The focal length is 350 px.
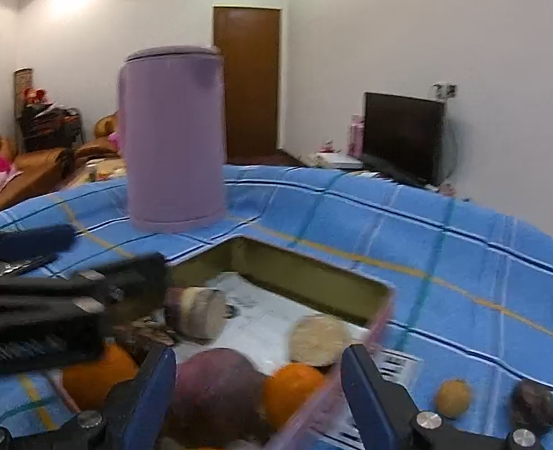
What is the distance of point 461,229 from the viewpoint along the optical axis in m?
0.350

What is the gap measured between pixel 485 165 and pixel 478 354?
1.523 m

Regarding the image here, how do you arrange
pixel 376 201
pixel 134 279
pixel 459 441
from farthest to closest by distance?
1. pixel 376 201
2. pixel 134 279
3. pixel 459 441

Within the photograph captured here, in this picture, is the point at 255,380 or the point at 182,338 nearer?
the point at 255,380

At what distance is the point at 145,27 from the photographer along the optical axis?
357.4 centimetres

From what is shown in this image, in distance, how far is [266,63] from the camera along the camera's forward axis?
413.4 centimetres

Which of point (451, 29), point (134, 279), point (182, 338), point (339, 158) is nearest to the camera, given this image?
point (134, 279)

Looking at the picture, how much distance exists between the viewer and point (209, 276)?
287 millimetres

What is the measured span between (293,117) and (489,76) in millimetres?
2923

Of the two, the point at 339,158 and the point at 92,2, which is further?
the point at 92,2

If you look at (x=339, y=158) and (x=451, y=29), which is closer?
(x=451, y=29)

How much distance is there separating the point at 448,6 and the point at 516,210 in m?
1.149

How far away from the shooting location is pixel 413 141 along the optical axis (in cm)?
177.6

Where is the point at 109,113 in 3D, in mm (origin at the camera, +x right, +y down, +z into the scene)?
(-2043, -1444, 3806)

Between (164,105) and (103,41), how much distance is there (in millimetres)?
4281

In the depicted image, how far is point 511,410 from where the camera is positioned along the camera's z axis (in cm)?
16.0

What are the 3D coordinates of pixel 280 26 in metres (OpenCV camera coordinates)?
(0.083, -2.599, 4.002)

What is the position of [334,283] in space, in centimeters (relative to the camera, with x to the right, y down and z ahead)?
(4.5, 4.4, 25.9)

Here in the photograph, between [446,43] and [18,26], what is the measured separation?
4.746m

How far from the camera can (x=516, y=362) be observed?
209 millimetres

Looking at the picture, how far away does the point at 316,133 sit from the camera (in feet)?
11.289

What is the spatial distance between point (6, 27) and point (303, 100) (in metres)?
3.871

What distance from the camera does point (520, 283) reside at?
289 millimetres
